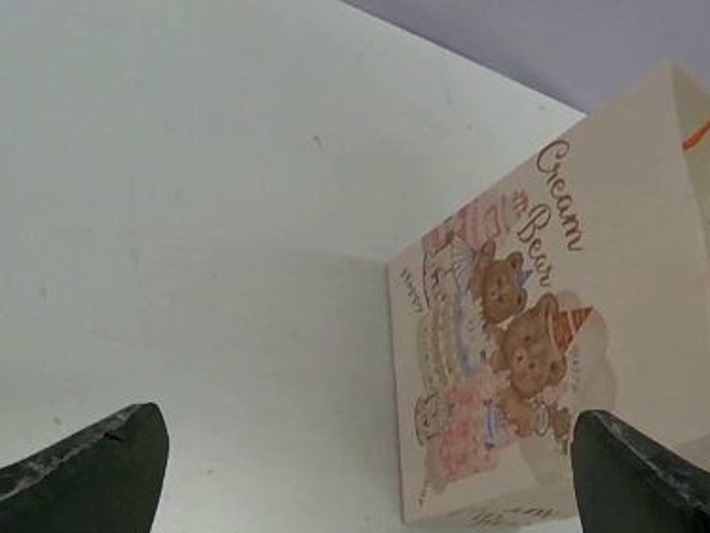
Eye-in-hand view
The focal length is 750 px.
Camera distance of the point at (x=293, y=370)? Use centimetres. About 52.1 centimetres from the camera.
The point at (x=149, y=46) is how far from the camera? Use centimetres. Looks like 58.4 centimetres.
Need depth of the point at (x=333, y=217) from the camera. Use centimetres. About 60.1 centimetres from the camera.
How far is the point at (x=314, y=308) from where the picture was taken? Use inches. It's about 21.8 inches away.
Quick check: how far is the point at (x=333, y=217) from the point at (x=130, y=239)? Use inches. Just about 6.5 inches.
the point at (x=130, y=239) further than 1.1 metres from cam no
